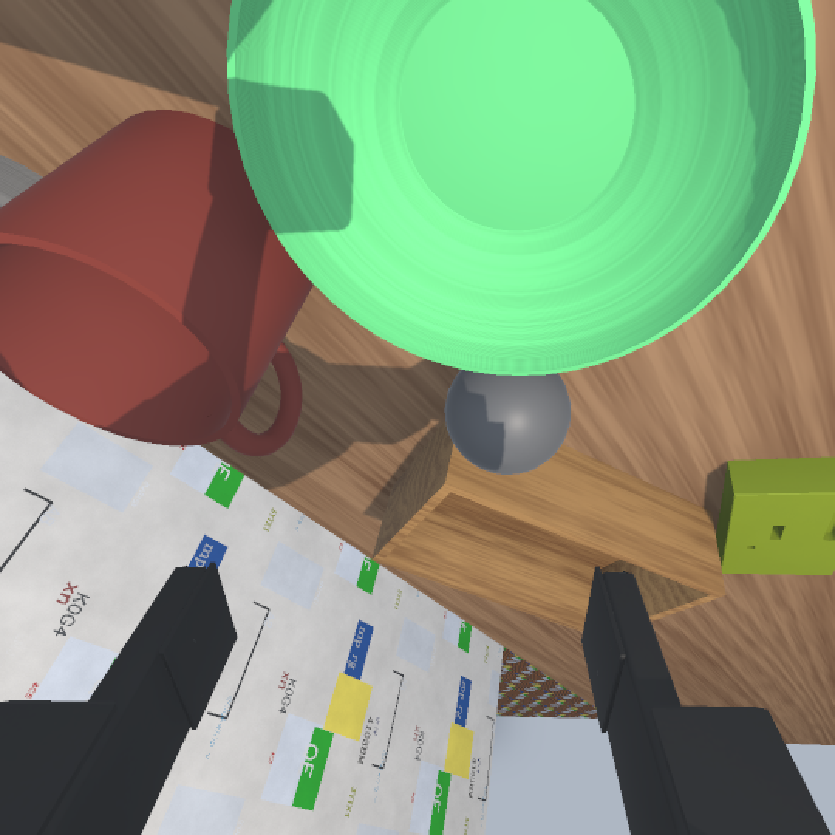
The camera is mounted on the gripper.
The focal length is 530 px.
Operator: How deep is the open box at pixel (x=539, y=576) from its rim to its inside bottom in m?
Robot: 0.048
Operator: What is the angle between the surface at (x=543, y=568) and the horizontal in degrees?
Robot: 90
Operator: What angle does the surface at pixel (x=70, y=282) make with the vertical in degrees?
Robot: 0
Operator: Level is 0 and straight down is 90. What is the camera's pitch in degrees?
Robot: 38
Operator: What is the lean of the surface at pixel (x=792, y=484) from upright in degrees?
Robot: 1
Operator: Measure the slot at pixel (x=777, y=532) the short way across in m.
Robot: 0.006
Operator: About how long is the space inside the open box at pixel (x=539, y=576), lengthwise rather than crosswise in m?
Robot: 0.163
